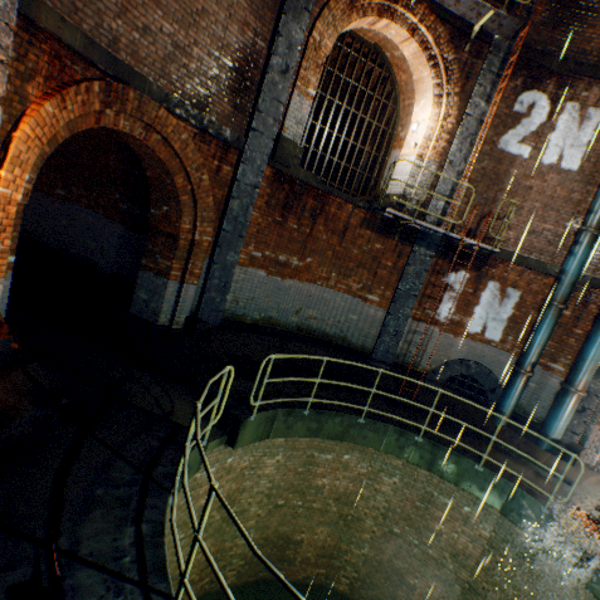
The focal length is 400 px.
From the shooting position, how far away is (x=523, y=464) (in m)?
9.17

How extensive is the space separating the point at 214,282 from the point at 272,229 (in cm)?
207

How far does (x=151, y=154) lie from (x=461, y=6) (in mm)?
8363

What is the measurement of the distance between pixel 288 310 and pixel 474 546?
7538 millimetres

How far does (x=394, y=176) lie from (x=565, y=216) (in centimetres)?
485

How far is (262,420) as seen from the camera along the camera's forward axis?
25.3 ft

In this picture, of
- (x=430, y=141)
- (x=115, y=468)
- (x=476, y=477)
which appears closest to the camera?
(x=115, y=468)

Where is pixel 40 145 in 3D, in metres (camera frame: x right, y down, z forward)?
(-3.53, -2.08, 6.05)

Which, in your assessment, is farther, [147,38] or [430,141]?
[430,141]

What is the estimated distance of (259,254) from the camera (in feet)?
35.1

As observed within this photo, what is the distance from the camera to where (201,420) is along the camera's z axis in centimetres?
738

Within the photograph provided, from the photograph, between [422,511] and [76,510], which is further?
[422,511]

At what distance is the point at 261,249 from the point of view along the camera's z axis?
35.1 feet

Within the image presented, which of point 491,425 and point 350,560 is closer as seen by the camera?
point 350,560

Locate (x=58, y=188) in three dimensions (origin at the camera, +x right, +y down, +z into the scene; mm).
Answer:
(-6443, -2931, 11716)

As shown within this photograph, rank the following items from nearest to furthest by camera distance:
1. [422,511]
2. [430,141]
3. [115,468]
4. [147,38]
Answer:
[115,468] < [147,38] < [422,511] < [430,141]

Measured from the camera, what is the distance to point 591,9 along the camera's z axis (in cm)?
1053

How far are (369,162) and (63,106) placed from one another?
991cm

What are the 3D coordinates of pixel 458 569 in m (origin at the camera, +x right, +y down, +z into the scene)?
(3.74, 6.35, 8.65)

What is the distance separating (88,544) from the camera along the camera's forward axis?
12.3 ft

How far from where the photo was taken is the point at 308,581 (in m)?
9.98

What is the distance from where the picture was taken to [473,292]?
460 inches

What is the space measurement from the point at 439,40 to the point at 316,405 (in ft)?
32.1
